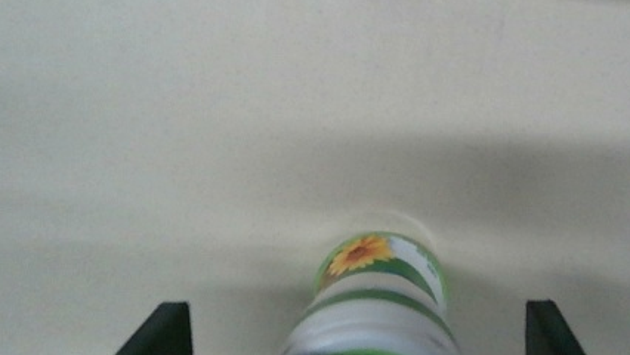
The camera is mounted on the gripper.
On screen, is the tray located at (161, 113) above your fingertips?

Yes

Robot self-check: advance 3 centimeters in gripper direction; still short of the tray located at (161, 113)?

Yes

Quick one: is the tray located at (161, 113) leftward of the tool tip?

Yes

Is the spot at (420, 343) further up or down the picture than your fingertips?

Down

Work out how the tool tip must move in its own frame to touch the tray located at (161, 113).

Left by 8.2 centimeters / up by 4.3 centimeters / forward by 7.1 centimeters

